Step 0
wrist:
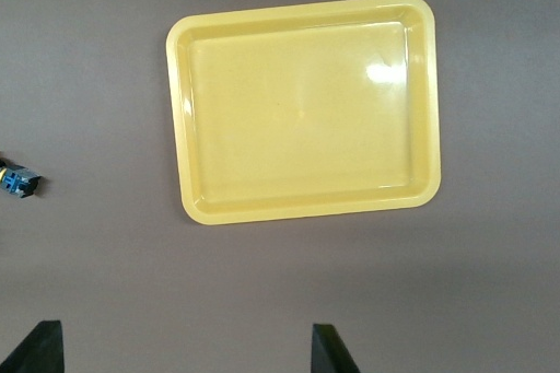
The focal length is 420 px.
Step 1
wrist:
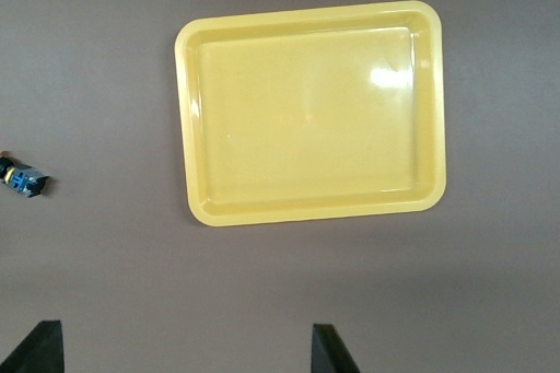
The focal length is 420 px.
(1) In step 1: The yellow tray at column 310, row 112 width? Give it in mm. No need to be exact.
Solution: 333 mm.
